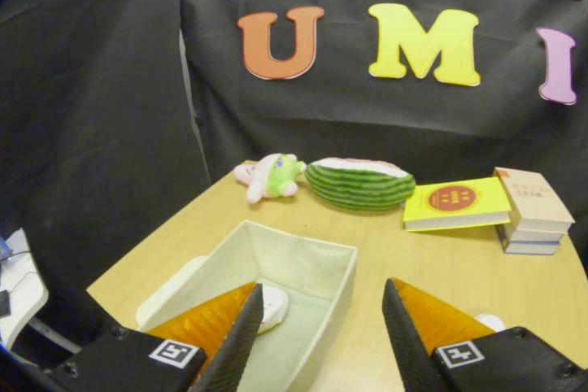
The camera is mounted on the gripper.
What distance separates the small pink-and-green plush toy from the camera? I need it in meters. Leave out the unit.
0.734
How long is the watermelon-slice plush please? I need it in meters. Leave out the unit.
0.289
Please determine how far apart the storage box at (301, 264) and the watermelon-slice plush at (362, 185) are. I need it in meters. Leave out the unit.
0.316
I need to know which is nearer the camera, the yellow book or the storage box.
storage box
